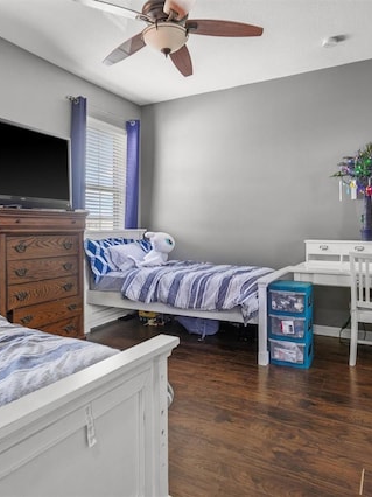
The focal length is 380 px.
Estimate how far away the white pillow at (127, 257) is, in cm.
383.8
